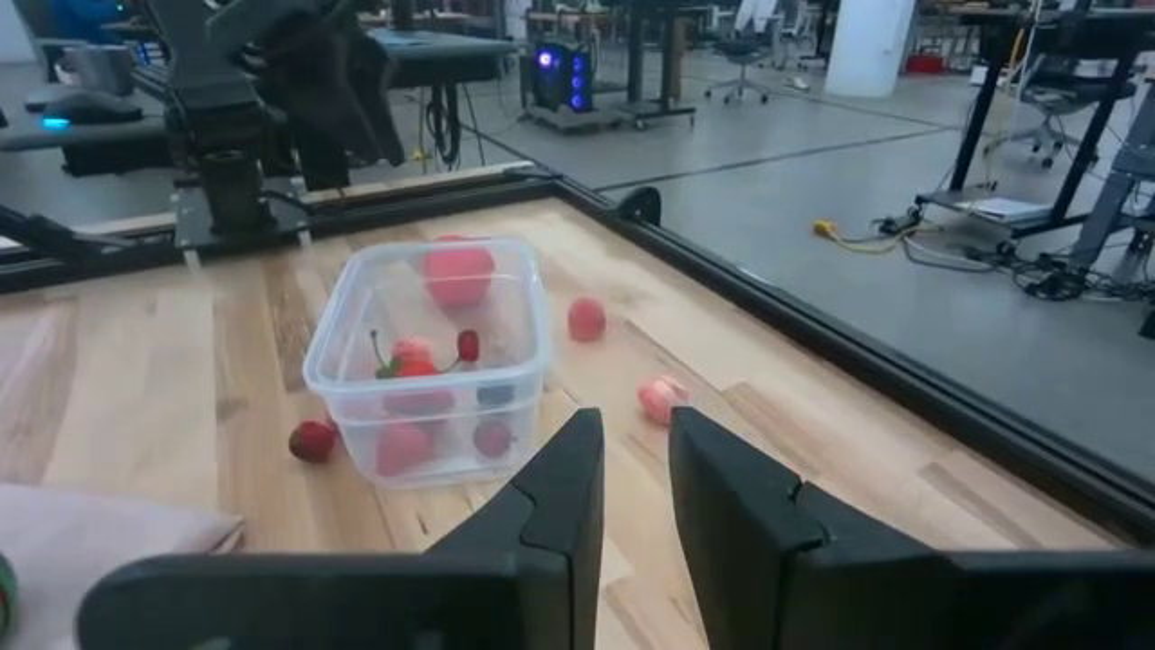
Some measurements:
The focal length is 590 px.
For the tub, the width is 5 inches.
